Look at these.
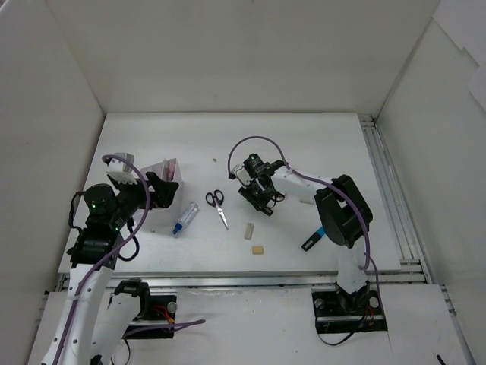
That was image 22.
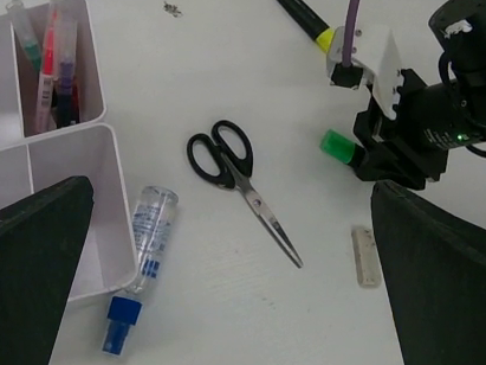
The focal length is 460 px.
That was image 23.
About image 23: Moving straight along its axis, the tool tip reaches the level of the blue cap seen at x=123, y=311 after 3 centimeters.
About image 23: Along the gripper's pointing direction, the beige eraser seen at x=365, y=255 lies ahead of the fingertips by 11 centimeters.
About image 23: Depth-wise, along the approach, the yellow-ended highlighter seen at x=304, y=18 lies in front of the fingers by 37 centimeters.
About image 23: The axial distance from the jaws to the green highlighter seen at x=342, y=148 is 21 centimeters.
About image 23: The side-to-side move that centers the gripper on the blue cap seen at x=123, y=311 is 8 centimeters left.
